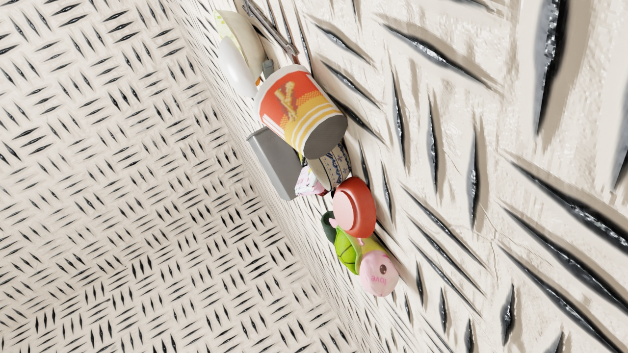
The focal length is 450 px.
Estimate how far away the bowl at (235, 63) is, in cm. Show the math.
Opposite edges: (222, 38), (253, 97)
True span: about 15.2 cm
Span in pixels = sqrt((253 - 222)^2 + (97 - 38)^2) = 67 px
Distance from the camera = focal length * true span / span in pixels = 450 * 15.2 / 67 = 102.1 cm
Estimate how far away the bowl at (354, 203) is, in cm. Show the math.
Opposite edges: (354, 176), (354, 237)
True span: about 11.7 cm
Span in pixels = 237 - 176 = 61 px
Distance from the camera = focal length * true span / span in pixels = 450 * 11.7 / 61 = 86.3 cm
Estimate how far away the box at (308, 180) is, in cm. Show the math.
Opposite edges: (307, 165), (307, 195)
True span: about 7.0 cm
Span in pixels = 195 - 165 = 30 px
Distance from the camera = focal length * true span / span in pixels = 450 * 7.0 / 30 = 105.0 cm
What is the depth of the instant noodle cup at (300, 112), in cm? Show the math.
Opposite edges: (270, 75), (331, 150)
True span: about 16.4 cm
Span in pixels = sqrt((331 - 270)^2 + (150 - 75)^2) = 97 px
Distance from the camera = focal length * true span / span in pixels = 450 * 16.4 / 97 = 76.1 cm
